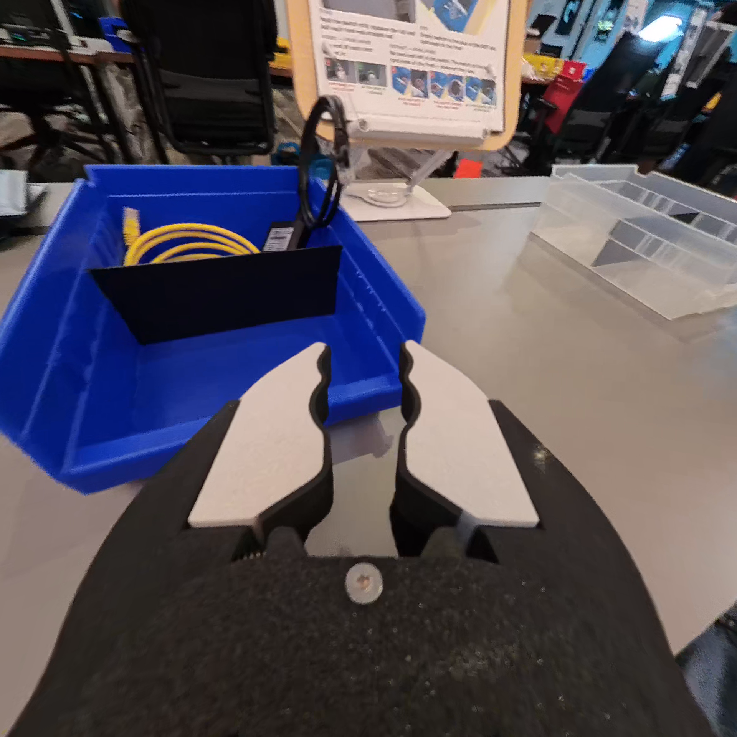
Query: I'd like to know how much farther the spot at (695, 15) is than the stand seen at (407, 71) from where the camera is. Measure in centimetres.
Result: 84
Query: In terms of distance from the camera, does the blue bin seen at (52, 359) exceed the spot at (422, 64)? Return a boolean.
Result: False
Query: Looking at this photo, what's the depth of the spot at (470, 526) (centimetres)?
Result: 6
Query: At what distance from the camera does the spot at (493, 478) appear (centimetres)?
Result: 7
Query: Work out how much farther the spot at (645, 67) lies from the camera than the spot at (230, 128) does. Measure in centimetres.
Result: 57
